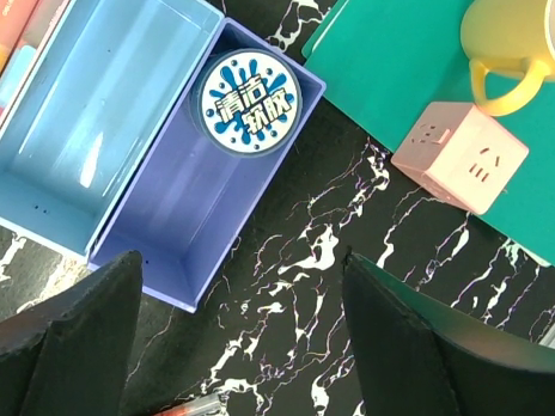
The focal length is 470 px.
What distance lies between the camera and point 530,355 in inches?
2.82

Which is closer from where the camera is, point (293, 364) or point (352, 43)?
point (352, 43)

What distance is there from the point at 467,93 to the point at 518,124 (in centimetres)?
5.1

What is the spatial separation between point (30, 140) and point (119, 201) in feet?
0.303

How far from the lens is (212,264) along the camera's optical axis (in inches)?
11.93

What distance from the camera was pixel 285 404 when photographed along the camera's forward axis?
427 mm

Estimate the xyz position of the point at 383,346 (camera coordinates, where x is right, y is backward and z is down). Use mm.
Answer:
(23, -107, 31)

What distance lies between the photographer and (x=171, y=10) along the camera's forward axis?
0.313 metres

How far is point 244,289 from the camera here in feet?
1.272

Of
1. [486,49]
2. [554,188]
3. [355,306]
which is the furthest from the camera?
[554,188]

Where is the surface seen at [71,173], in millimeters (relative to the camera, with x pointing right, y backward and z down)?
(-147, -324, -24)

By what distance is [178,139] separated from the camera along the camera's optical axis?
1.109 ft

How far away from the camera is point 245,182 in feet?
1.054

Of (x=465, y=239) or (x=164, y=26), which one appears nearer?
(x=164, y=26)

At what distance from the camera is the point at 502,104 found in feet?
0.997

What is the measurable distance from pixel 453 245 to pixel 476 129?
13.2 centimetres

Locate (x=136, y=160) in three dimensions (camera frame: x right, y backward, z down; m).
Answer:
(-0.082, -0.269, -0.028)

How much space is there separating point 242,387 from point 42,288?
0.618 feet

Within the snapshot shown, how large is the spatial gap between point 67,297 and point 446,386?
79 millimetres

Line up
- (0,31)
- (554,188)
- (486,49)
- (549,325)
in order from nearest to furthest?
(0,31) < (486,49) < (554,188) < (549,325)

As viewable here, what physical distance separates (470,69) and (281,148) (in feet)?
0.549

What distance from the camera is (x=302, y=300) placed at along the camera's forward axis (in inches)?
15.92

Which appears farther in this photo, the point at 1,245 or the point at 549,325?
the point at 549,325
